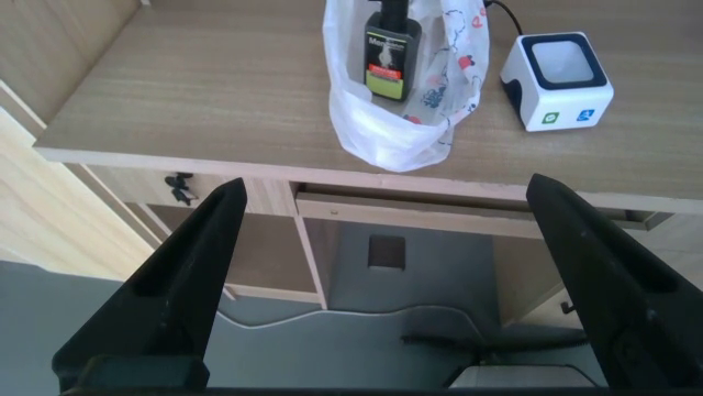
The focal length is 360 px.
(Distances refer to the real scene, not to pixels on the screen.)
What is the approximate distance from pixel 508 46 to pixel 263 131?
1.325 feet

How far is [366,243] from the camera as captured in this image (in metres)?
1.190

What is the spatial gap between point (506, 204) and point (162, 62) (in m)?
0.563

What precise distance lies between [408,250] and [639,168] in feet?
2.545

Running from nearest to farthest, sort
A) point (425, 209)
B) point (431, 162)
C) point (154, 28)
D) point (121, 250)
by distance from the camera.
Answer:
1. point (431, 162)
2. point (425, 209)
3. point (154, 28)
4. point (121, 250)

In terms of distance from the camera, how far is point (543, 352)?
101.3 cm

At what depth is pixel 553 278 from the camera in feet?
2.497

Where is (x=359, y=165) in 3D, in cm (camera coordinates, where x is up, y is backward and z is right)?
(4.9, -44.4, 0.9)

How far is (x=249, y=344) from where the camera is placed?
1033 millimetres

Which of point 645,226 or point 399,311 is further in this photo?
point 399,311

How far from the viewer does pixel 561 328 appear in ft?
3.426

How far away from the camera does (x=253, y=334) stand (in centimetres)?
104.8

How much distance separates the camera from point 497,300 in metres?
1.084

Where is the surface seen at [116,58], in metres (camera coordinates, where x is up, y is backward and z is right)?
(0.228, -0.558, -0.364)

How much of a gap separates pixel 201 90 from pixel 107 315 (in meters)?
0.505

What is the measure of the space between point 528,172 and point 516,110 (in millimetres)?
96

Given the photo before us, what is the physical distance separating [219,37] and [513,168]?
494 millimetres

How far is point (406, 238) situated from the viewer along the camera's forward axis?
1205 millimetres

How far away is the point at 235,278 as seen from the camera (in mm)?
995

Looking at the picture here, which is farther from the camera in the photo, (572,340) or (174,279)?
(572,340)

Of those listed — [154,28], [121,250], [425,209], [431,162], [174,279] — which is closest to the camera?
[174,279]

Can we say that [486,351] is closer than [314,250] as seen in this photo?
No

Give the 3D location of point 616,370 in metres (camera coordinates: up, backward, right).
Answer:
(-0.039, -0.087, 0.063)
